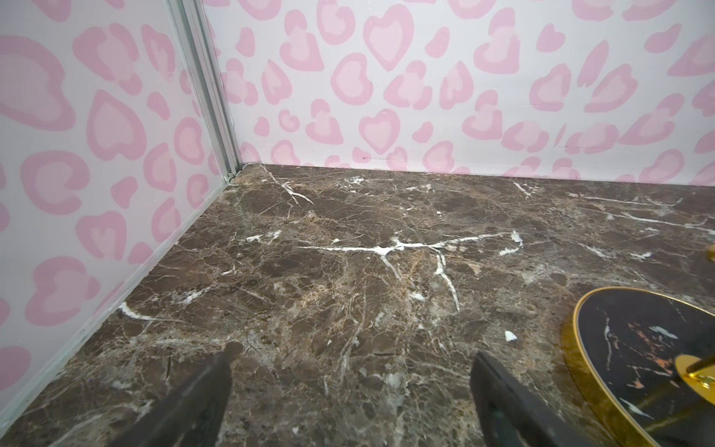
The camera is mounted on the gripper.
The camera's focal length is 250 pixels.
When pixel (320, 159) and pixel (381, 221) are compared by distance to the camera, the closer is pixel (381, 221).
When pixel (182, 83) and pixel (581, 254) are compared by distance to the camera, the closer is pixel (581, 254).
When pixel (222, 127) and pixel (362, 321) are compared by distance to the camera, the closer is pixel (362, 321).
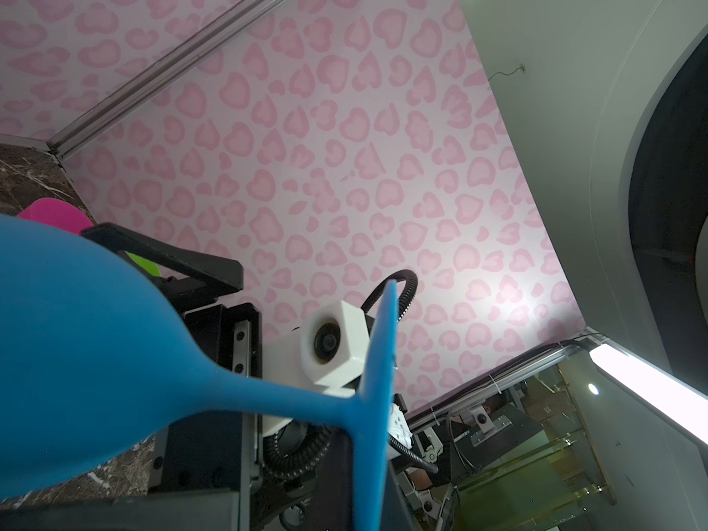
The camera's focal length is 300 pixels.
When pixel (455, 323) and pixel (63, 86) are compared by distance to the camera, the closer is pixel (63, 86).
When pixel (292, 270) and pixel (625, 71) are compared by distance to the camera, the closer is pixel (292, 270).
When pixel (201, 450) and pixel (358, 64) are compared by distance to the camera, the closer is pixel (201, 450).
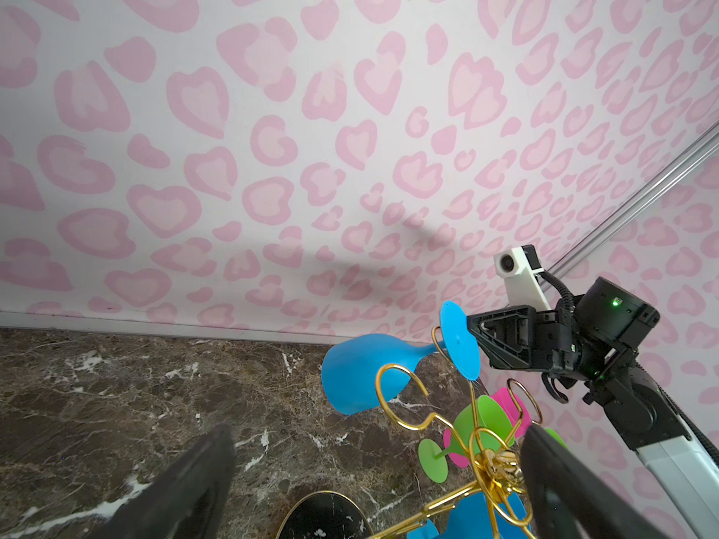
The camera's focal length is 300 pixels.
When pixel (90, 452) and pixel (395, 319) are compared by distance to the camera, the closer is pixel (90, 452).
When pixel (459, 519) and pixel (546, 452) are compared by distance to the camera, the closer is pixel (546, 452).
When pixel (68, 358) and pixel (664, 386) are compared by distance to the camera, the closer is pixel (68, 358).
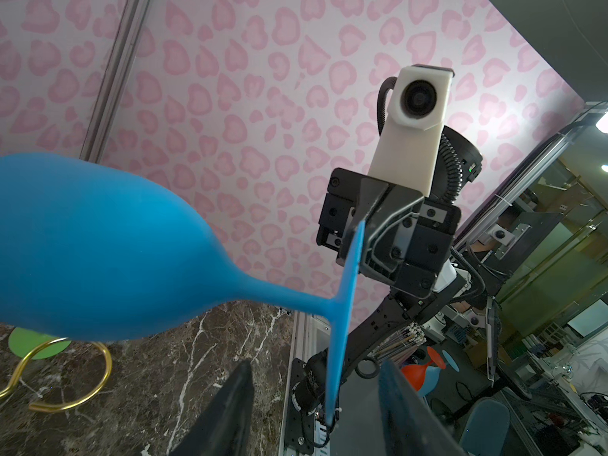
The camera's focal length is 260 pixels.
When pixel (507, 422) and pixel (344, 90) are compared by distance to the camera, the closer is pixel (344, 90).
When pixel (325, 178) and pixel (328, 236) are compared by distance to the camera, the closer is pixel (328, 236).
